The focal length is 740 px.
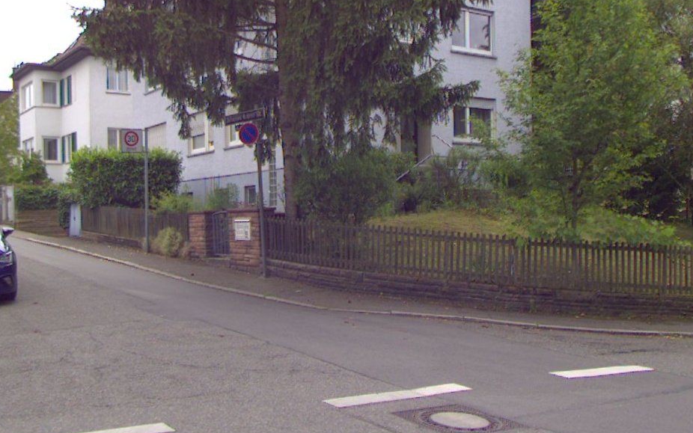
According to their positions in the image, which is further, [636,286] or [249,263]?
[249,263]

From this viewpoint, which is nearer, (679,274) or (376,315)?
(376,315)

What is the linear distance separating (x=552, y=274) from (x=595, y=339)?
283 cm

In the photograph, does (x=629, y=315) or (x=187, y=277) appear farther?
(x=187, y=277)

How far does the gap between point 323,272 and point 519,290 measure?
343cm

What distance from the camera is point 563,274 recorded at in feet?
42.4

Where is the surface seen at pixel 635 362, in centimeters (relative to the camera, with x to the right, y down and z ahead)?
(317, 156, 864)

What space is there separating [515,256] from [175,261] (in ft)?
22.8

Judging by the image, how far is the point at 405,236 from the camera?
1537cm

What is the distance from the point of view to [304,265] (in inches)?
546

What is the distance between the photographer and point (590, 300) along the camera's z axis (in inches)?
509

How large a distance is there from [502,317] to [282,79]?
5.79m

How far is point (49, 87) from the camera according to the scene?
38011mm

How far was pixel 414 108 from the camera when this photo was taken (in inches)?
650

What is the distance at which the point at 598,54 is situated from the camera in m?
13.2

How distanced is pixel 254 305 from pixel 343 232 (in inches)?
134

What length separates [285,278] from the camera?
13.8 m

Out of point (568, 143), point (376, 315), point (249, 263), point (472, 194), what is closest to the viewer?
point (376, 315)

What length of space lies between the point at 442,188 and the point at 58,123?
86.7 ft

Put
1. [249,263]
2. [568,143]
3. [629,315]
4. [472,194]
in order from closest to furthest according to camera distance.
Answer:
1. [629,315]
2. [568,143]
3. [249,263]
4. [472,194]

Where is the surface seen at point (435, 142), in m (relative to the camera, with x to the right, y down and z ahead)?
(2.66, -2.20, 23.33)

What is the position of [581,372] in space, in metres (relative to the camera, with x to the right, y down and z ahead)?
(2.33, 1.51, 7.72)

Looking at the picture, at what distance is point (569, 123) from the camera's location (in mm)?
13461
